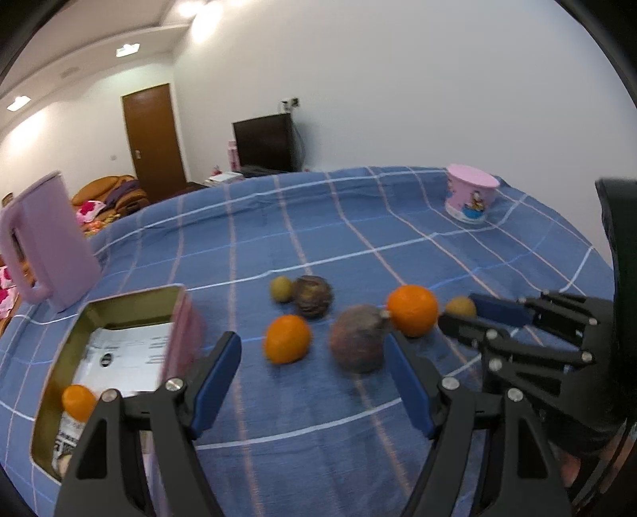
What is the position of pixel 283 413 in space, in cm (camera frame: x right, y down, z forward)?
(-1.9, 9.6, 14.6)

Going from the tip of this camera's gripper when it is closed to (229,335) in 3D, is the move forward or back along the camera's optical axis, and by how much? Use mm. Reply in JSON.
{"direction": "back", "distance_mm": 24}

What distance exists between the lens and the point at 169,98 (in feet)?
9.079

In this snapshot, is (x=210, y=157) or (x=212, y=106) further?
(x=210, y=157)

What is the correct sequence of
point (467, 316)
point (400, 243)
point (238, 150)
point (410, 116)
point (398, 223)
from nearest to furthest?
point (467, 316)
point (400, 243)
point (398, 223)
point (410, 116)
point (238, 150)

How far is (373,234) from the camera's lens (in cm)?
33.5

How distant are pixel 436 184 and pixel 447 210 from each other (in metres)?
0.065

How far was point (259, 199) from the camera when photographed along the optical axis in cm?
38.1

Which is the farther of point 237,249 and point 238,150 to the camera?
point 238,150

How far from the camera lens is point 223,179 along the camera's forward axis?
6.315ft

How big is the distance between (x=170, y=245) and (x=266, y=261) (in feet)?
0.599

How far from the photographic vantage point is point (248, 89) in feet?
5.350

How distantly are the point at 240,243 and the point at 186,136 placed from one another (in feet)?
13.087

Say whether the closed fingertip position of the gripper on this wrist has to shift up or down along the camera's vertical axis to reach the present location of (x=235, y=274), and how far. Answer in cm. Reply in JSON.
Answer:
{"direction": "up", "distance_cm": 3.2}

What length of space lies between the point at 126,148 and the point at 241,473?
438.5cm

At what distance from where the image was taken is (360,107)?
1.080 m

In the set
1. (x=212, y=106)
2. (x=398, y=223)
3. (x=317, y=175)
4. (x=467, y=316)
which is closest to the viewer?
(x=467, y=316)

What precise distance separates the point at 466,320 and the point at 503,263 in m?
0.218

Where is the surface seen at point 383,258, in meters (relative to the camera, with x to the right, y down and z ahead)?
(0.087, -0.017, 0.286)

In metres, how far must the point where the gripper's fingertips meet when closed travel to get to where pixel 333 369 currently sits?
0.060

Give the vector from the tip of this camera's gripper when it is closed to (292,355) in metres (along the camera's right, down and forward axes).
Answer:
(-0.014, 0.027, 0.042)

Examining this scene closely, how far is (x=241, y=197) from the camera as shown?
0.379 m

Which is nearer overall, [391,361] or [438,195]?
[391,361]

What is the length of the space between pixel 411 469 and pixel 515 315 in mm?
122

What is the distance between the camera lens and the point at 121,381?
0.158 meters

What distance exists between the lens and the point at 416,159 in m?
1.022

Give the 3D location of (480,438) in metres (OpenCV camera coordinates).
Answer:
(0.116, 0.114, 0.106)
